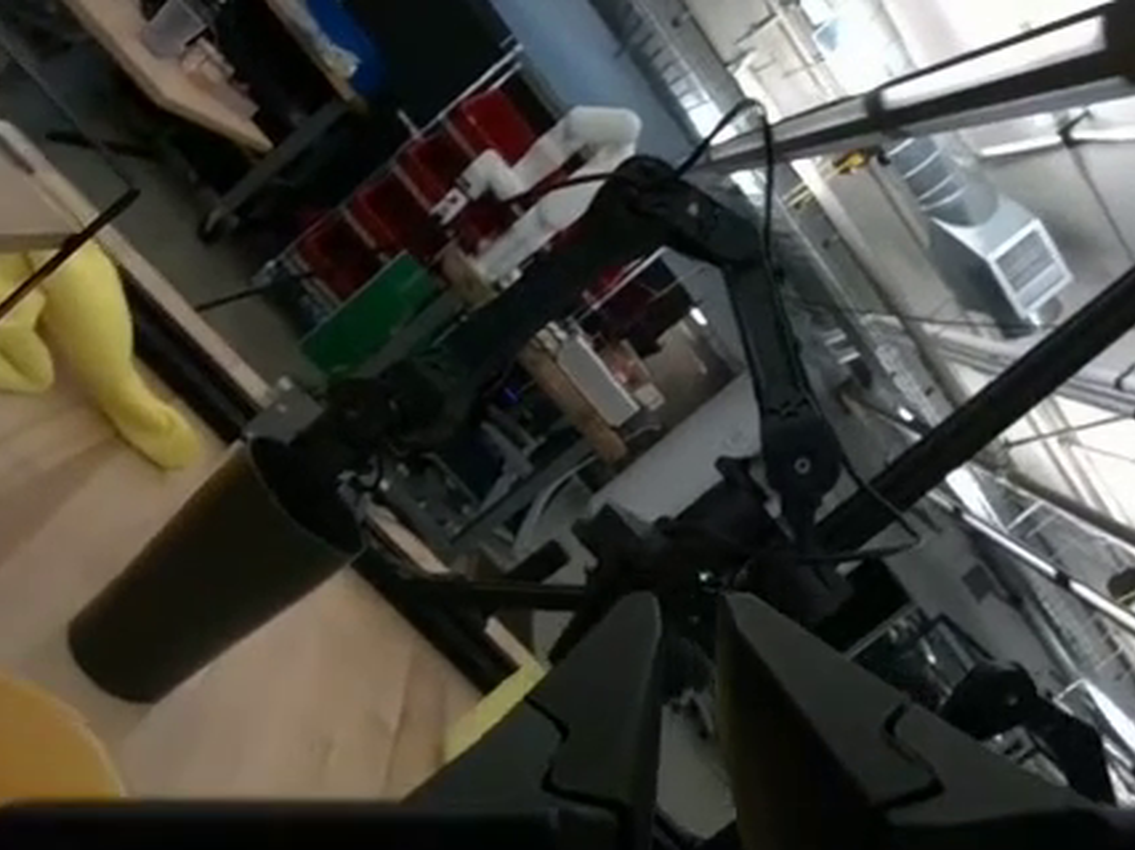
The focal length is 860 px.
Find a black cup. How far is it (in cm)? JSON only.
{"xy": [264, 535], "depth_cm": 39.0}
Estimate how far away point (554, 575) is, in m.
0.892
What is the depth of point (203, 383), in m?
0.686
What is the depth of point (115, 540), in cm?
49.3
